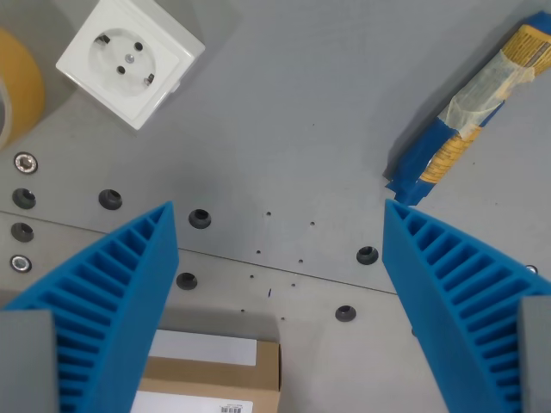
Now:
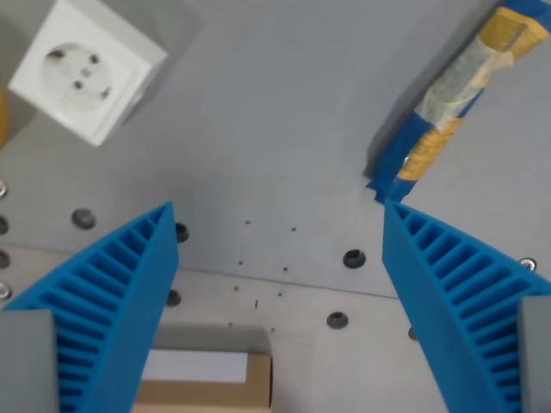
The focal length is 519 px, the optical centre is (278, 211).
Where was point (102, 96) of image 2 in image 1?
[147, 82]
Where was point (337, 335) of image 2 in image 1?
[344, 327]
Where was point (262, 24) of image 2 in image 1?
[299, 24]
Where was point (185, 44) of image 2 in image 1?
[224, 38]
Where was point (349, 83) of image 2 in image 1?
[377, 86]
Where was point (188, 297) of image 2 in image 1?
[204, 282]
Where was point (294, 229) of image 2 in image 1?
[312, 223]
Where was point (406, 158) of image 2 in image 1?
[429, 161]
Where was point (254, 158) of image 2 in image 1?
[280, 152]
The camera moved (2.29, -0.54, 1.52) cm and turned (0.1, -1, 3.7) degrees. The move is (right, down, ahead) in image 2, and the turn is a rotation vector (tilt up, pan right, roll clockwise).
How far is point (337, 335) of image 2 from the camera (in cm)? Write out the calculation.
In image 1: (344, 327)
Lens distortion: small
Without the rotation = (344, 327) rotated by (-0.1, 1, -3.7) degrees = (361, 323)
Disparity in x = 361 − 337 = 24 px
Pixels from centre = 361 − 278 = 83 px
Depth = (focal length × move right − pixels from centre × move ahead) ÷ disparity = (519 × 2.29 − 83 × 1.52) ÷ 24 = (1188.51 − 126.16) ÷ 24 = 1062.35 ÷ 24 = 44.3 cm
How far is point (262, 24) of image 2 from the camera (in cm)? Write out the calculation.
In image 1: (299, 24)
Lens distortion: small
Without the rotation = (299, 24) rotated by (-0.1, 1, -3.7) degrees = (296, 24)
Disparity in x = 296 − 262 = 34 px
Pixels from centre = 296 − 278 = 18 px
Depth = (focal length × move right − pixels from centre × move ahead) ÷ disparity = (519 × 2.29 − 18 × 1.52) ÷ 34 = (1188.51 − 27.36) ÷ 34 = 1161.15 ÷ 34 = 34.2 cm
